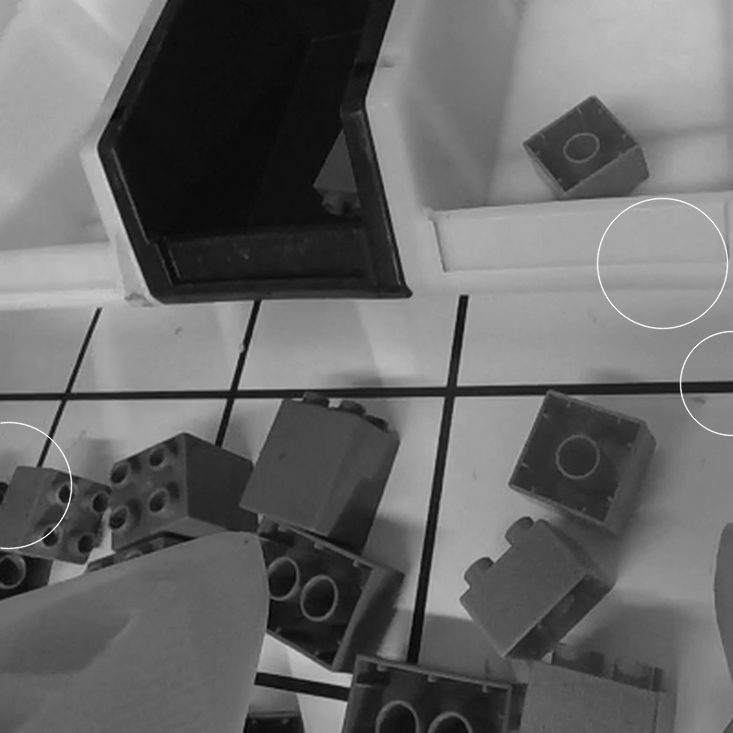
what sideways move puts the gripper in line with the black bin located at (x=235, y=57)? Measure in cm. 11.2 cm left.
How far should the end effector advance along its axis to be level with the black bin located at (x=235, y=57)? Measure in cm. 27.7 cm.
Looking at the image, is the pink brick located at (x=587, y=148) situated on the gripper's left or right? Right.
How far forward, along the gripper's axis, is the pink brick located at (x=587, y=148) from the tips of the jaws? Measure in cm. 18.9 cm.
